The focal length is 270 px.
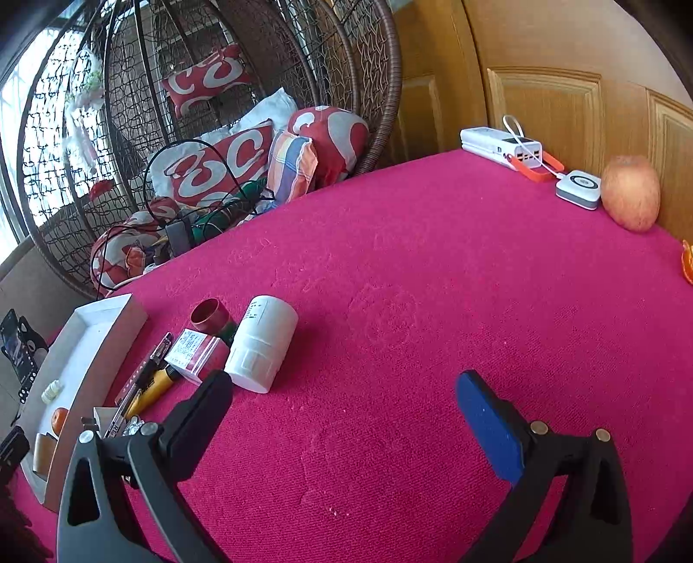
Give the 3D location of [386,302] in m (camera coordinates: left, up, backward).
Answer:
(-0.031, -0.007, -0.194)

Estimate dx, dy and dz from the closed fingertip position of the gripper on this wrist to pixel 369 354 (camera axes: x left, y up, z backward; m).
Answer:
(-0.015, -0.003, -0.035)

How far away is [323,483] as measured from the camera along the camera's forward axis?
0.112 meters

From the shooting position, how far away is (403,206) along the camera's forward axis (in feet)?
0.961

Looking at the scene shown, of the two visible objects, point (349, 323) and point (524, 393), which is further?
point (349, 323)

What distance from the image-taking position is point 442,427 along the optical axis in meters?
0.117

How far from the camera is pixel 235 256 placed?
1.061ft

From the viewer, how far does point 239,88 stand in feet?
2.400

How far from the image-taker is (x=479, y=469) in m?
0.094

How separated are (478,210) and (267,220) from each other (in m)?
0.286

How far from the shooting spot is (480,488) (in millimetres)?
87

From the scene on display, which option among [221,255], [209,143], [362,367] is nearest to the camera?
[362,367]

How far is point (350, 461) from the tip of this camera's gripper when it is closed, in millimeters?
51

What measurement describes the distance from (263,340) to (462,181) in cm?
31.0

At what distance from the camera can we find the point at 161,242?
0.508 meters

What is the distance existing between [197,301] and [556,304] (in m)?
0.341

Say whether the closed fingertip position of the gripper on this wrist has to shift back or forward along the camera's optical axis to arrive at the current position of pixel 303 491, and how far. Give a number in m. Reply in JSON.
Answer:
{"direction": "back", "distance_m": 0.020}

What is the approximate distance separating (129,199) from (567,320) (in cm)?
105.4

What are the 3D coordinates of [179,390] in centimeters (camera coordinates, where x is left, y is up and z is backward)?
(13.6, -8.1, -18.1)

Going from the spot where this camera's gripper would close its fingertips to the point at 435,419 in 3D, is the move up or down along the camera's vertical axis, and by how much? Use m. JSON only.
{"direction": "down", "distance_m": 0.030}

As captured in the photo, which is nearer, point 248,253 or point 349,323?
point 349,323

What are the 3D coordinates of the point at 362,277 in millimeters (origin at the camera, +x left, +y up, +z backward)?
(-16, 13, -223)

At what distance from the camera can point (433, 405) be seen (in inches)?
5.04

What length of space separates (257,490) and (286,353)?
0.098m

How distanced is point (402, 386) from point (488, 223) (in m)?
0.183

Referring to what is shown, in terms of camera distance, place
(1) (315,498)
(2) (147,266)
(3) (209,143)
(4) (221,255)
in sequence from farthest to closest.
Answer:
(3) (209,143) > (2) (147,266) > (4) (221,255) > (1) (315,498)
